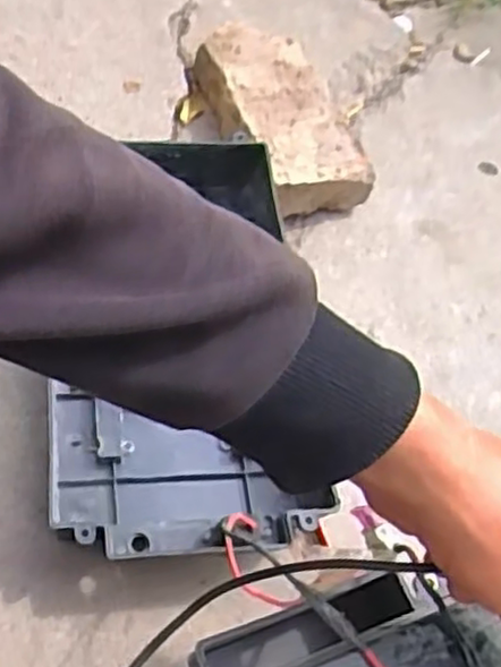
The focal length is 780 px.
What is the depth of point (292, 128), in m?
0.73
